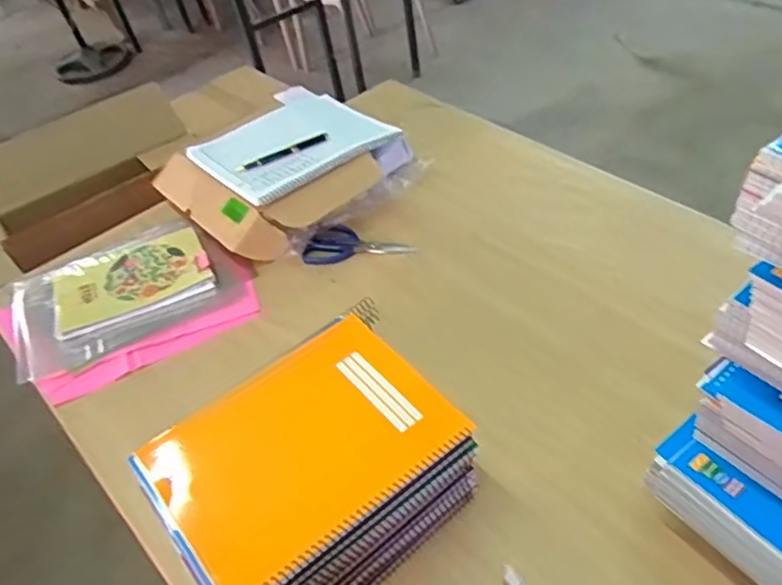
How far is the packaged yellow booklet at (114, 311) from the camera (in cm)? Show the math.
Opposite edges: (14, 339), (214, 261)
Real span ≈ 31.8 cm
Span in the image = sqrt((214 - 14)^2 + (339 - 261)^2) = 215 px
Focal length ≈ 640 px
Depth = focal length * real span / span in the image = 640 * 31.8 / 215 = 94.7 cm
